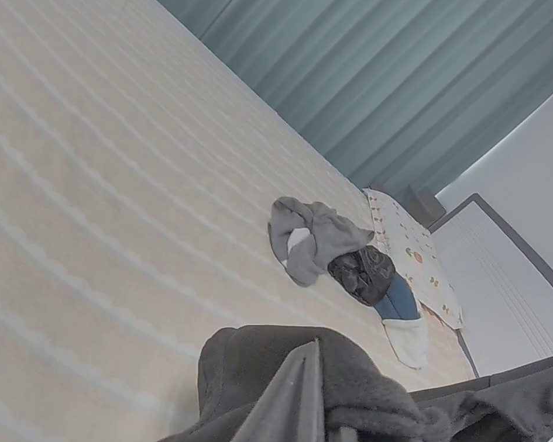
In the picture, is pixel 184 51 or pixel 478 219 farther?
pixel 478 219

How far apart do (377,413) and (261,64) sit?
1745mm

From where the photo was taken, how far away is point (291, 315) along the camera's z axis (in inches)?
20.11

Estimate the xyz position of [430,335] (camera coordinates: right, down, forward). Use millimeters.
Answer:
(487, 383, 872)

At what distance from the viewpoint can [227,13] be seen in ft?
4.711

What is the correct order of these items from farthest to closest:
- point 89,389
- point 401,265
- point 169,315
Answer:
point 401,265 → point 169,315 → point 89,389

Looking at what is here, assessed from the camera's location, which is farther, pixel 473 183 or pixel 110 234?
pixel 473 183

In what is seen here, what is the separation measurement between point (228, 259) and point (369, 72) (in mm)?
1431

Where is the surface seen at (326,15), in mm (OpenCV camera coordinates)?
(237, -1079, 1365)

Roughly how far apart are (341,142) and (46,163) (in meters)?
1.553

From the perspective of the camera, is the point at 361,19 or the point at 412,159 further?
the point at 412,159

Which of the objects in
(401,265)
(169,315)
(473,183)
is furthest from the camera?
(473,183)

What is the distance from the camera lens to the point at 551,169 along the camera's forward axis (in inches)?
41.60

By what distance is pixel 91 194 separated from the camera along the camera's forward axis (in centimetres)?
37.8

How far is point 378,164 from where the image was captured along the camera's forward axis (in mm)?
1724

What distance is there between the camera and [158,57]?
802 millimetres

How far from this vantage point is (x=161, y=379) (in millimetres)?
298

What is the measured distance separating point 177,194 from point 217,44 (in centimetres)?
139.1

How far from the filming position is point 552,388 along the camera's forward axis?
0.467 ft

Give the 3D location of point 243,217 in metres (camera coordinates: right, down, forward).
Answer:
(-0.066, -0.007, 0.602)

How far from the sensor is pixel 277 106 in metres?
1.647

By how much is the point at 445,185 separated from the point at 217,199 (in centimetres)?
164.7

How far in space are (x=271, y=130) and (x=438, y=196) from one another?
1.225 meters
